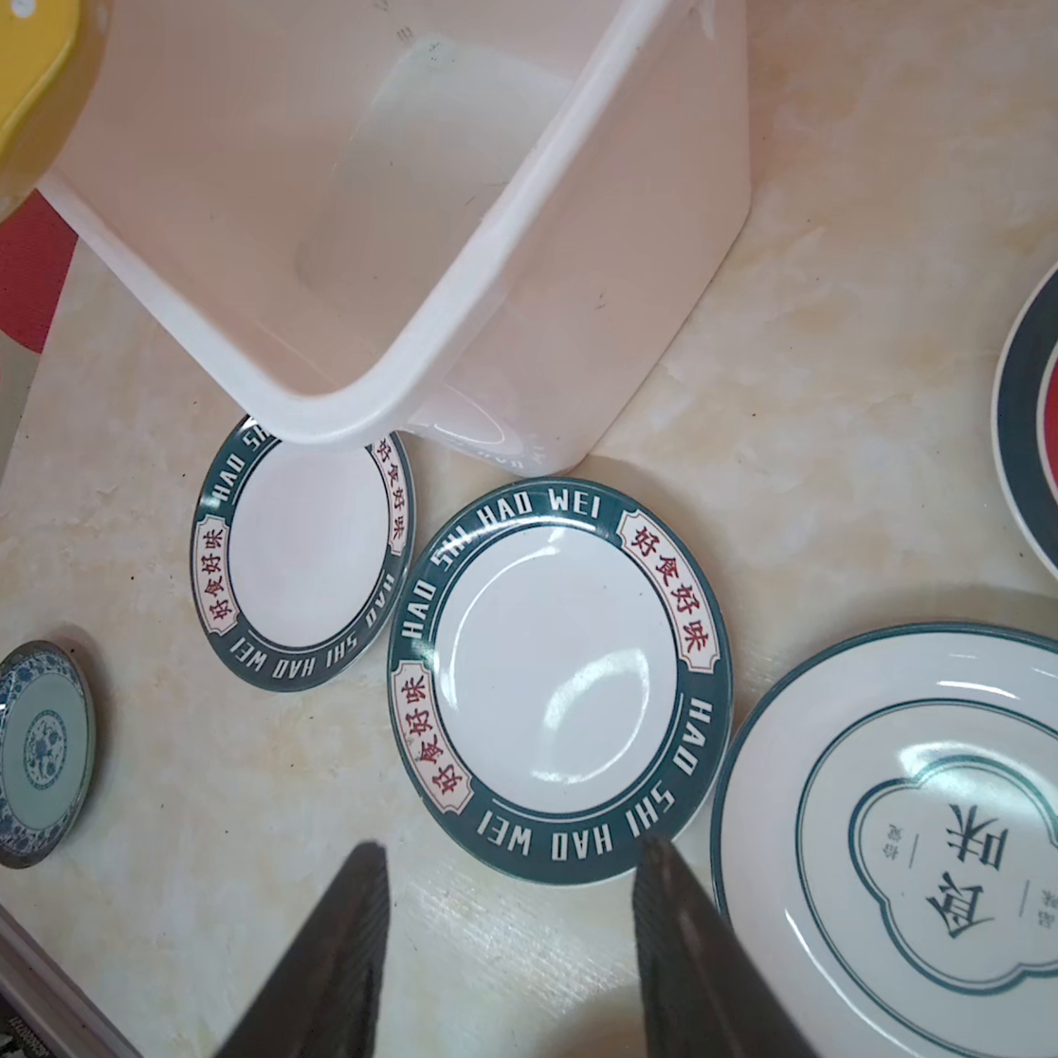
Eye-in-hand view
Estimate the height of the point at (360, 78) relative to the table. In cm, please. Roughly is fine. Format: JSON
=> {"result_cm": 3}
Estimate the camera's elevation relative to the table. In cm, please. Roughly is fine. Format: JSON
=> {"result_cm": 31}
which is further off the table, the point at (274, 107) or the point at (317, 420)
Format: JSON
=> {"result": "point at (317, 420)"}
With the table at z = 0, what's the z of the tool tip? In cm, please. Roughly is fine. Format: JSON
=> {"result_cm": 22}
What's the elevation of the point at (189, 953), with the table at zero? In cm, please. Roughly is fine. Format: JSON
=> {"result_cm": 0}
